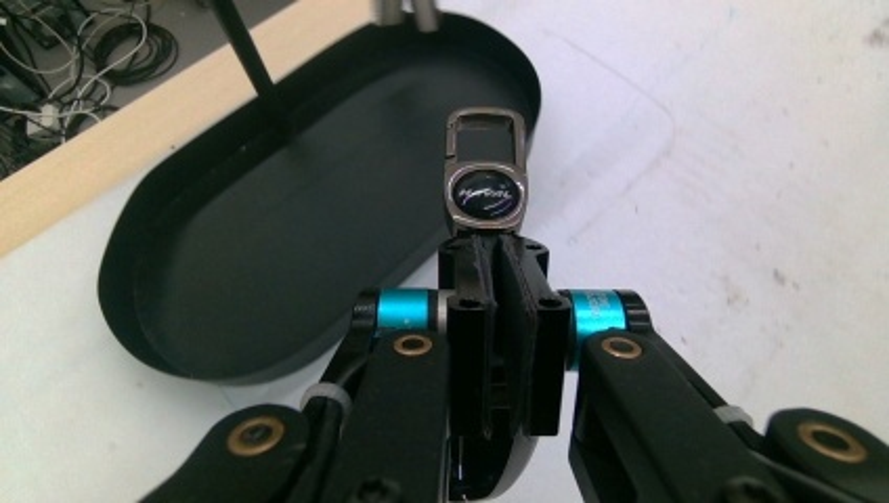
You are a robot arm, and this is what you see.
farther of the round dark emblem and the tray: The tray.
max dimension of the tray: 30.3 cm.
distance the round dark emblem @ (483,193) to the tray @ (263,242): 20.3 cm.
